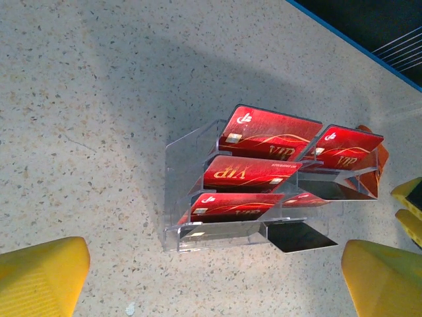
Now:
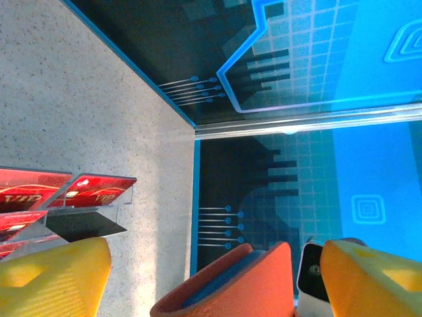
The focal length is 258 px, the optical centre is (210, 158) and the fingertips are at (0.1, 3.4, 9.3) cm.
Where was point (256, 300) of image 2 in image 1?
out of view
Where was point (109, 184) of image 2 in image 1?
[354, 142]
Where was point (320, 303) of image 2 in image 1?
out of view
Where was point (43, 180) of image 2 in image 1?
[299, 129]
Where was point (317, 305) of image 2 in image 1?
out of view
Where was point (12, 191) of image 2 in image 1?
[274, 140]
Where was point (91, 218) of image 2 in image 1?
[332, 185]
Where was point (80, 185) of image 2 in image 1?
[327, 140]
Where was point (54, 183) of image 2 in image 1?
[306, 134]
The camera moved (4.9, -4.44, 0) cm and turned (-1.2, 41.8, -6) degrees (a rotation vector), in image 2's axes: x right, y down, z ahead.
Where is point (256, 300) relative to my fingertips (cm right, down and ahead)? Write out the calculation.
In image 1: out of view, so can't triangulate
Depth by eye ≈ 9.5 cm
Right of the camera = (x - centre x) · depth / focal length = (256 - 210) · 9.5 / 258 = 1.7 cm
Down from the camera = (y - centre y) · depth / focal length = (300 - 158) · 9.5 / 258 = 5.2 cm
From the fingertips = (right, down, depth) - fingertips = (1.7, 5.2, 9.5) - (0.1, 3.4, 9.3) = (1.6, 1.8, 0.2) cm
Would closing now pinch that exact spot? maybe
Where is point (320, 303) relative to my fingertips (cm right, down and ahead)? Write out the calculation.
In image 1: out of view, so can't triangulate
Depth by eye ≈ 19.0 cm
Right of the camera ≈ 8.2 cm
Down from the camera ≈ 10.9 cm
From the fingertips = (right, down, depth) - fingertips = (8.2, 10.9, 19.0) - (0.1, 3.4, 9.3) = (8.1, 7.5, 9.7) cm
Would closing now pinch that exact spot? no
